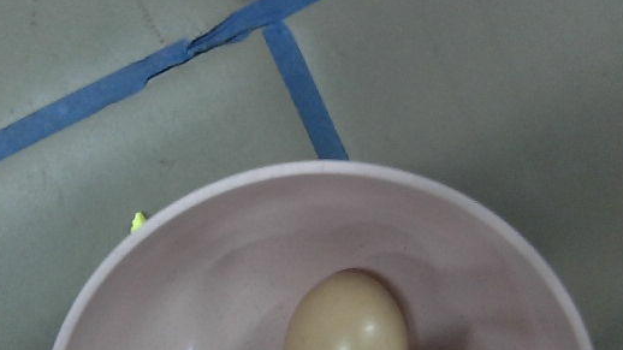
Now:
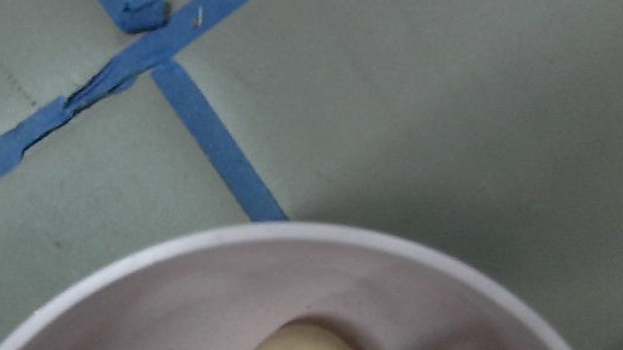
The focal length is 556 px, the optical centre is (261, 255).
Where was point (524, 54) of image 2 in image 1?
[582, 65]
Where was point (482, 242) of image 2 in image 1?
[514, 219]
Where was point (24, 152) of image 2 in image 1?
[148, 80]
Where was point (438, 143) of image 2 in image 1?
[493, 129]
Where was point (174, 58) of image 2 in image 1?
[284, 21]
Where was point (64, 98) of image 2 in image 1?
[188, 40]
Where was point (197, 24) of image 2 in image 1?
out of view
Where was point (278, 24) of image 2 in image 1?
[376, 6]
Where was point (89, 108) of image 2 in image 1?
[207, 52]
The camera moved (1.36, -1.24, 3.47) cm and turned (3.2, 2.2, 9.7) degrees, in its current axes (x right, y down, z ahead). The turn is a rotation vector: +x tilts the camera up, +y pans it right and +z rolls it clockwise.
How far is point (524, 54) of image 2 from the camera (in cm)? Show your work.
In image 1: (582, 65)
Lens distortion: small
With the camera's turn undone = (582, 65) rotated by (-3.2, -2.2, -9.7) degrees = (516, 55)
Shift in x = 516 - 524 = -8 px, too small to triangulate
Depth by eye ≈ 17.2 cm
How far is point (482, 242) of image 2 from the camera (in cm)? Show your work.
In image 1: (514, 219)
Lens distortion: small
With the camera's turn undone = (514, 219) rotated by (-3.2, -2.2, -9.7) degrees = (481, 211)
Shift in y = 211 - 242 = -31 px
Pixels from centre = 211 - 255 = -44 px
Depth = (focal length · move down - pixels from centre · move ahead) / shift = (556 · (-1.24) - (-44) · 3.47) / (-31) = (-689.44 - (-152.68)) / (-31) = -536.76 / (-31) = 17.3 cm
